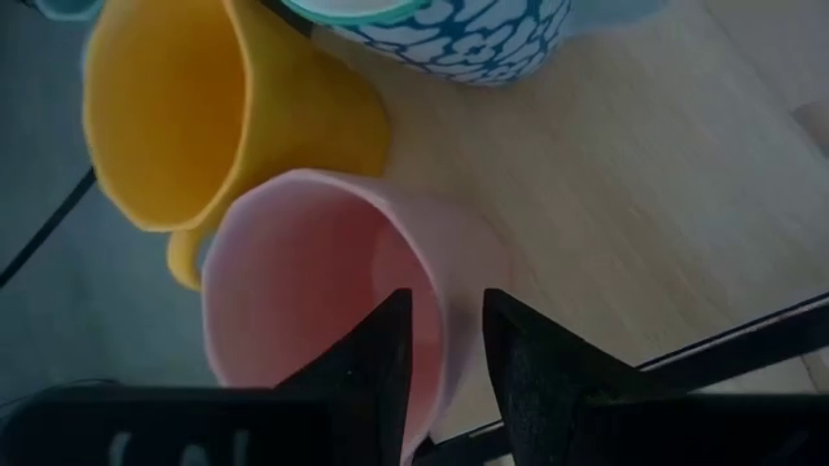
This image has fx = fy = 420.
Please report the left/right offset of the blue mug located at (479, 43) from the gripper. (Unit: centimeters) 0.7 cm right.
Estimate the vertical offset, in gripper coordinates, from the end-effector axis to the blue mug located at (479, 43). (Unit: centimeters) 6.6 cm up.
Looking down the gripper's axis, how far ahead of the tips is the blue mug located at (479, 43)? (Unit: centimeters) Approx. 3.3 cm.
